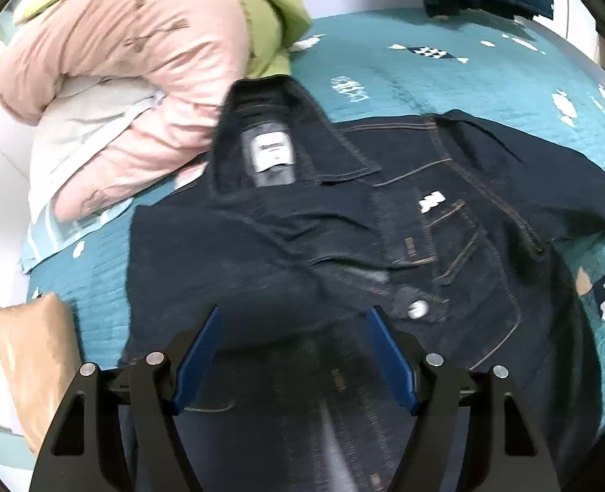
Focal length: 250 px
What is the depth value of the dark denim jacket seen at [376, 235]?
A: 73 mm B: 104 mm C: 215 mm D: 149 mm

C

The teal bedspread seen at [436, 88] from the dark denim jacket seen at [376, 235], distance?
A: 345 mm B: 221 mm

A

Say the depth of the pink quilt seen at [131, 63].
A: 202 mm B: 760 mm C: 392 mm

A

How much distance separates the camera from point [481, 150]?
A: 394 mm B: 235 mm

B

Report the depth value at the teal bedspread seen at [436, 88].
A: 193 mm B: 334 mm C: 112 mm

B

